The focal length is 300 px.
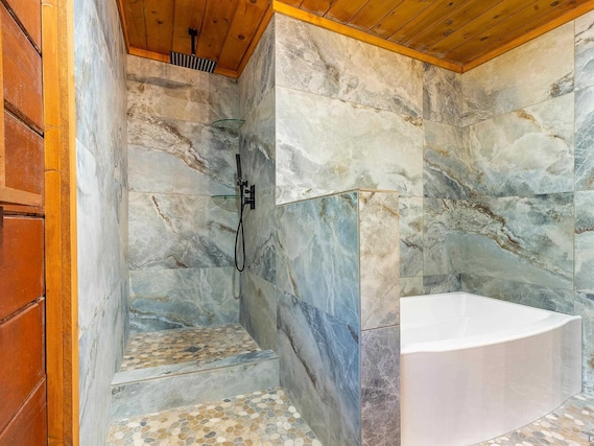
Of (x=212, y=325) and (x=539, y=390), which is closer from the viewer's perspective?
(x=539, y=390)

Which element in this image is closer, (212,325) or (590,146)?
(590,146)

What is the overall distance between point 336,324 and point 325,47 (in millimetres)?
1707

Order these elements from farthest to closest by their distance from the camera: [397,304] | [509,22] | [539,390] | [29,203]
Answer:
[509,22] > [539,390] > [397,304] > [29,203]

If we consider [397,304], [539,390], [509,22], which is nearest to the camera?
[397,304]

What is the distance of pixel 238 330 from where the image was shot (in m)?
2.43

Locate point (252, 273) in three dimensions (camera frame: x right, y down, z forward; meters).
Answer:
(-0.34, 0.38, 2.29)

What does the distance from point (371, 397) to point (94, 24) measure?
1.73 m

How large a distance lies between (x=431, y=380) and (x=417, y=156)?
5.26ft

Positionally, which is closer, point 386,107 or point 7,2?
point 7,2

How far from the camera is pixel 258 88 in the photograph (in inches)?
82.8

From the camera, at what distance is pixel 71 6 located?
84cm

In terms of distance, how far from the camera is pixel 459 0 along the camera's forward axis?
175 cm

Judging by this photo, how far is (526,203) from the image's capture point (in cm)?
203

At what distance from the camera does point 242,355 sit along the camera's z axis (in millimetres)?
1867

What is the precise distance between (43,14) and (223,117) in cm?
182

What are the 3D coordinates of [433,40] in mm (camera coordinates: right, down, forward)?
(974, -1298, 2137)

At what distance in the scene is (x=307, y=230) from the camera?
4.88 ft

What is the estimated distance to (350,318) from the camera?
3.79 ft

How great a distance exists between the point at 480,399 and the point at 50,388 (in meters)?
1.59

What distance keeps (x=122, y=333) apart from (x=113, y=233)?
73 centimetres

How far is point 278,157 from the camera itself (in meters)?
1.81

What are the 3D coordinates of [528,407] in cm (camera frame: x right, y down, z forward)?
(115, 91, 148)
